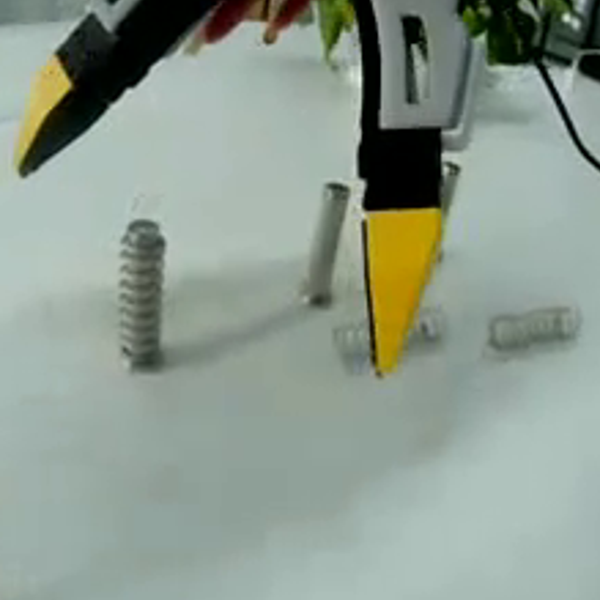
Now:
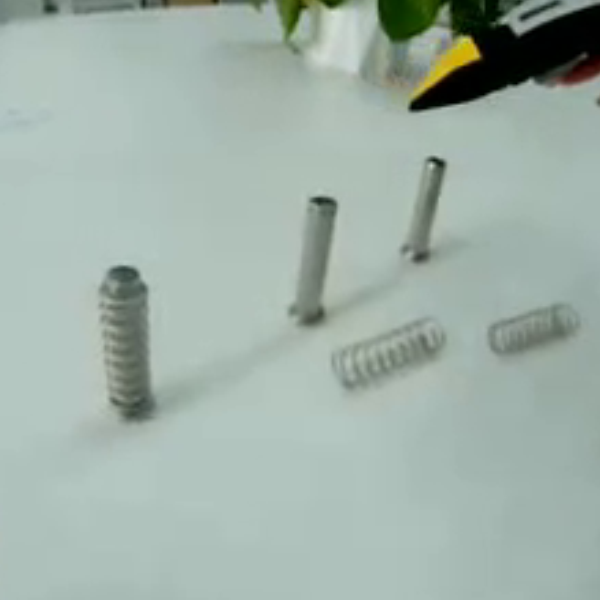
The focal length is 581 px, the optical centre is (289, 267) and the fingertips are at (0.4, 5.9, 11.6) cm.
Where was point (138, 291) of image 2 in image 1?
[157, 245]
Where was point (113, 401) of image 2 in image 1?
[124, 350]
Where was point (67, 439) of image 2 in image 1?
[76, 391]
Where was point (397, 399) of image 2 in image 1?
[400, 381]
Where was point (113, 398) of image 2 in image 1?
[124, 348]
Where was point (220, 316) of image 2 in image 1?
[232, 287]
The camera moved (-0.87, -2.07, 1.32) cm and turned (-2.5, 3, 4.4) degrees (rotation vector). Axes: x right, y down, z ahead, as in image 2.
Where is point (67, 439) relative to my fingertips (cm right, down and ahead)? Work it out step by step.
In image 1: (76, 391)
Lens distortion: too large to triangulate
Depth by eye: about 18.9 cm
Right of the camera: about -7.9 cm
Down from the camera: about 6.1 cm
Offset = (right, down, depth) - fingertips = (-7.9, 6.1, 18.9) - (0.4, 5.9, 11.6) = (-8.3, 0.2, 7.3) cm
Is that point where the fingertips would close? no
